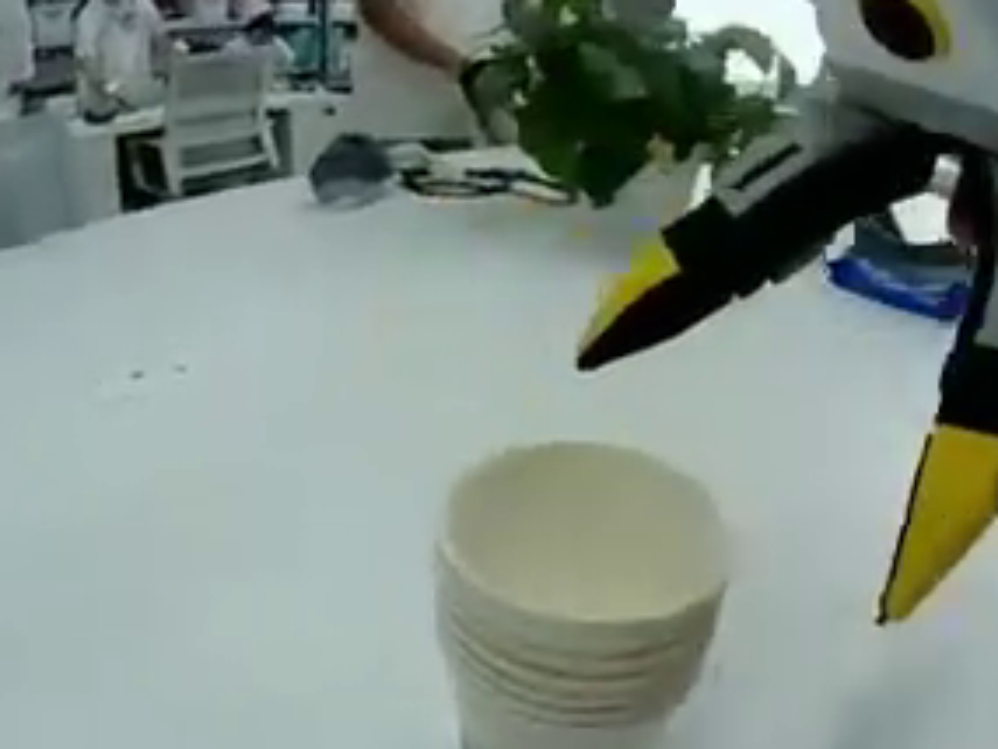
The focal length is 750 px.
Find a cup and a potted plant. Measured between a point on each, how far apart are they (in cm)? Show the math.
Cup: pixel (579, 558), depth ≈ 19.3 cm
Potted plant: pixel (618, 103), depth ≈ 70.3 cm
Offset in the image plane ≈ 42.2 cm
Depth offset = 70.3 - 19.3 = 51.0 cm
Total distance = √(offset in the image plane² + depth offset²) = √(42.2² + 51.0²) = 66.2 cm
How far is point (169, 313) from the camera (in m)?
0.613
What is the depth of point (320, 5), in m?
3.509
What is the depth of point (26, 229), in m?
0.848
